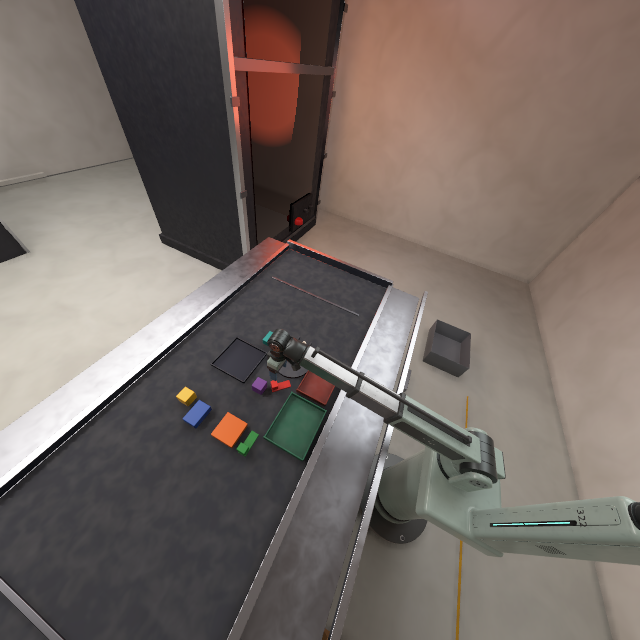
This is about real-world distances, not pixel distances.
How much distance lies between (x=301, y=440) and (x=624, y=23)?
417.9 cm

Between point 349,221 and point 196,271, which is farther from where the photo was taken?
point 349,221

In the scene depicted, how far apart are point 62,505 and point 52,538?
8.1 centimetres

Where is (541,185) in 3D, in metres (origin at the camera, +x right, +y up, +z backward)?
(2.677, 1.625, -2.892)

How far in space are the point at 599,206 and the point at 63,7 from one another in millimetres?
7300

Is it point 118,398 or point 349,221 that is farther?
point 349,221

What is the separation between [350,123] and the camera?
10.890 feet

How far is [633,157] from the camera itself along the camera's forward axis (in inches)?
97.14

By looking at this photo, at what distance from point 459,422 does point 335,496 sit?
5.211 ft

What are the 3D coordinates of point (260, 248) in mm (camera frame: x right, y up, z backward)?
(-466, 560, -1875)

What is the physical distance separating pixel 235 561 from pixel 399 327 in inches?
51.23

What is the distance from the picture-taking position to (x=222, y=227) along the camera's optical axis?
242.1 centimetres

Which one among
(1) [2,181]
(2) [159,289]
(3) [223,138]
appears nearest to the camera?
(3) [223,138]

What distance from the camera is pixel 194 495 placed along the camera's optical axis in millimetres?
826

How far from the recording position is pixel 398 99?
9.693 feet

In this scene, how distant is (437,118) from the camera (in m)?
2.91

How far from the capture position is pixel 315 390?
1.14 metres

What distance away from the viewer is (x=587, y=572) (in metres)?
1.48

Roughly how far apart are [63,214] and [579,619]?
596.5 centimetres

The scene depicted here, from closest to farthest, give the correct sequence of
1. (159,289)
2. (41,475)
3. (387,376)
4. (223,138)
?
(41,475) < (387,376) < (223,138) < (159,289)

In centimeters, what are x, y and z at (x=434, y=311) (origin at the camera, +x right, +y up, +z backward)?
(138.9, 10.3, -290.2)

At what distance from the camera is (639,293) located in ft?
6.54

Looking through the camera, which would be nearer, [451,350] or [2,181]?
[451,350]
